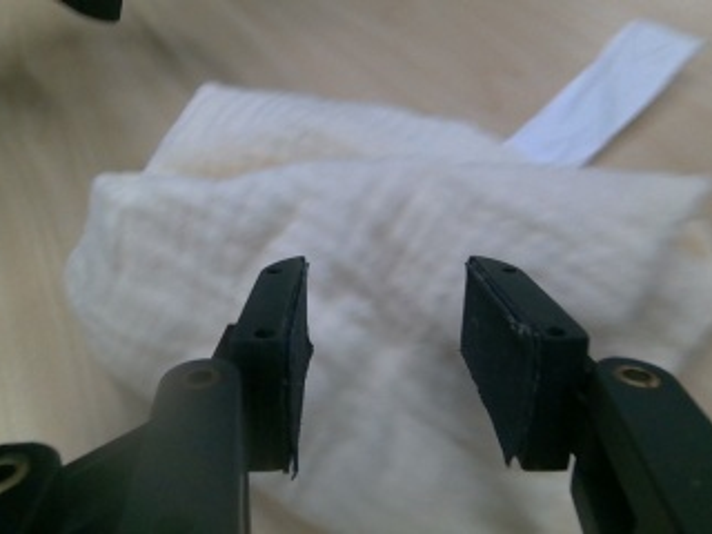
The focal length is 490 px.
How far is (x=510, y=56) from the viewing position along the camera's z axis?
221 mm

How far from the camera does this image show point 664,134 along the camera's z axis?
0.19 meters

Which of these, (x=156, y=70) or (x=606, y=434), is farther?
(x=156, y=70)

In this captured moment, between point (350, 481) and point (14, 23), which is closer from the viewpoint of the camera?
point (350, 481)

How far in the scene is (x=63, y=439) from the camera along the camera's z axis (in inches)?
6.06

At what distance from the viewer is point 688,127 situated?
0.19 metres

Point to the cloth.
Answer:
[397,277]

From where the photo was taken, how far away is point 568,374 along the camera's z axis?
2.79 inches

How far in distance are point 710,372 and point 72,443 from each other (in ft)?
0.63

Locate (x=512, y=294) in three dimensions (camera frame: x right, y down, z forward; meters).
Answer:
(0.027, 0.005, 0.085)

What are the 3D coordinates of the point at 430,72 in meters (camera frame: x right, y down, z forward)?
(0.034, -0.089, 0.221)

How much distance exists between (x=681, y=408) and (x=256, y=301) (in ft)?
0.21

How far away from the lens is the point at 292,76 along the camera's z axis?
233 mm

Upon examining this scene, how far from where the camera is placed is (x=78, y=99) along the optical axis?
252 millimetres

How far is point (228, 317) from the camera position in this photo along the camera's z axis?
0.548ft

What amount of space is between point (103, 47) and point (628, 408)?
1.036 feet

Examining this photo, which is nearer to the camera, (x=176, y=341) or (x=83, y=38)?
(x=176, y=341)

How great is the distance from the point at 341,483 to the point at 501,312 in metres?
0.08
